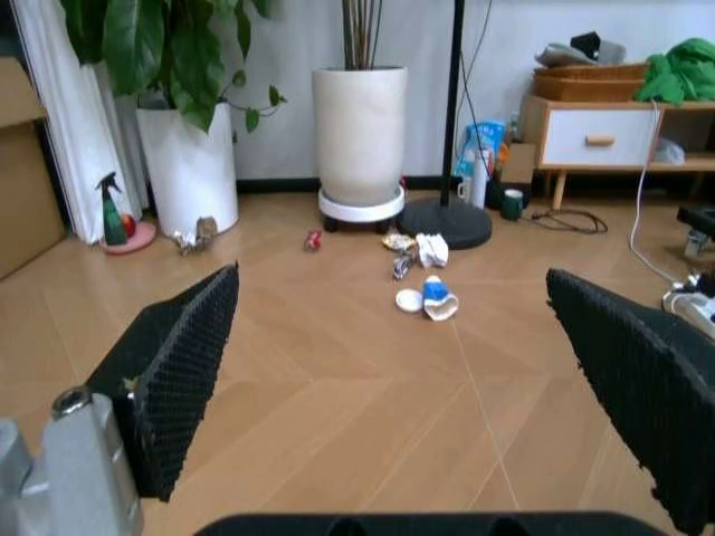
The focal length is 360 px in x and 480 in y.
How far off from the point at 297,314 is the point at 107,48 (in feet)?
2.995

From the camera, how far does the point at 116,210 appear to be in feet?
4.849

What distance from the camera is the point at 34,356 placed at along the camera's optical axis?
1001mm

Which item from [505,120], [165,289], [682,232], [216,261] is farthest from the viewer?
[505,120]

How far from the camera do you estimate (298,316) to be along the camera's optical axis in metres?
1.140

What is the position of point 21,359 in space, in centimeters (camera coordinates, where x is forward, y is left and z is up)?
(99.6, 93.5, -18.8)

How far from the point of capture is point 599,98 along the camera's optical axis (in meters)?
1.622

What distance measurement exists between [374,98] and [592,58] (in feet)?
3.456

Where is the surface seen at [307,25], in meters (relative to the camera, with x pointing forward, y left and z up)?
(1.800, 0.238, 0.920)

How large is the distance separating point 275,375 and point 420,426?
0.384 metres

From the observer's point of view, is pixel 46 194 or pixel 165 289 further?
pixel 46 194

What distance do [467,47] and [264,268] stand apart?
4.371ft

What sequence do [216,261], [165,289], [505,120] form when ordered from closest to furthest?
1. [165,289]
2. [216,261]
3. [505,120]

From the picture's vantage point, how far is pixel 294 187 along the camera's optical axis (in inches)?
80.70

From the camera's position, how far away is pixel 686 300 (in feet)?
3.621

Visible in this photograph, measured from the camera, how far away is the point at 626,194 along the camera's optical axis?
1.938m

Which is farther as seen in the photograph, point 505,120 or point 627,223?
point 505,120

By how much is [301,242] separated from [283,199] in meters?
0.488

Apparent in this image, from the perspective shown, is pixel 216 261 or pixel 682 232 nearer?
pixel 216 261

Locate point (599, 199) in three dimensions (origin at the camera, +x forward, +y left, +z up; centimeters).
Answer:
(190.3, -130.0, 28.1)

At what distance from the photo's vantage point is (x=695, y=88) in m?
1.611

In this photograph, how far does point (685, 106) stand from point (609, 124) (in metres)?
0.306

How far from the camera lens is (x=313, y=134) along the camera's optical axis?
1964 millimetres
